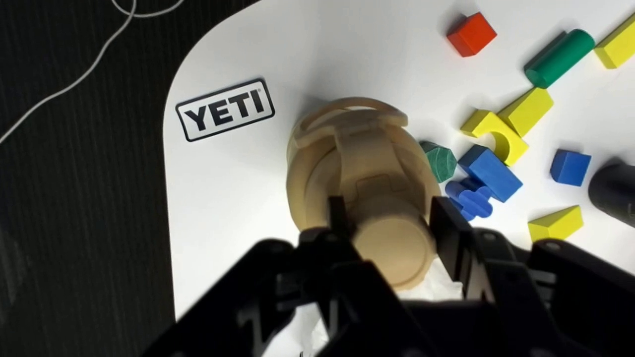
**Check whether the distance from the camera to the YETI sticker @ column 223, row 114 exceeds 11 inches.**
yes

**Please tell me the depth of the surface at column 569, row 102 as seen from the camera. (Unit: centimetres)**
41.1 centimetres

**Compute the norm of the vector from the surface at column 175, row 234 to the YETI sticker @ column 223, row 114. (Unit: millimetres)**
156 millimetres

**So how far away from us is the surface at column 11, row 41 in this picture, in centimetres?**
116.0 centimetres

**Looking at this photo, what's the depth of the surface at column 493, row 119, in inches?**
15.1 inches

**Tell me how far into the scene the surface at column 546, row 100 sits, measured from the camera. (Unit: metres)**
0.402 metres

